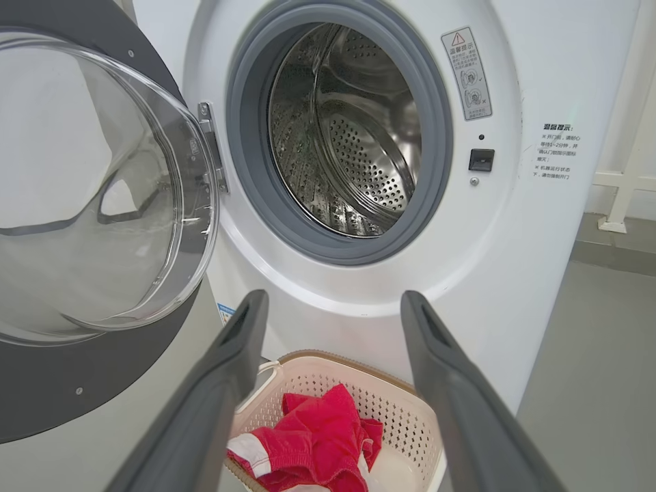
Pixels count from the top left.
Q: I want to know how far pixel (564, 104) is from the camera. (Unit: m) A rough figure will do. Use a full sentence.
A: The depth at pixel (564, 104) is 0.27 m.
Q: what is distance of pixel (625, 48) to the camera
(Unit: m) A rough figure will do. Use a full sentence.
A: In camera coordinates, pixel (625, 48) has a depth of 0.24 m.
Q: Can you tell how far pixel (643, 436) is from the camera (m)? A rough figure will do. Use a full sentence.
A: Along the camera's viewing axis, pixel (643, 436) is 0.51 m out.
Q: Find the distance between pixel (449, 53) and the camera. (Unit: m) A rough figure will do. Use a full sentence.
A: Pixel (449, 53) appears at a camera distance of 0.30 m.
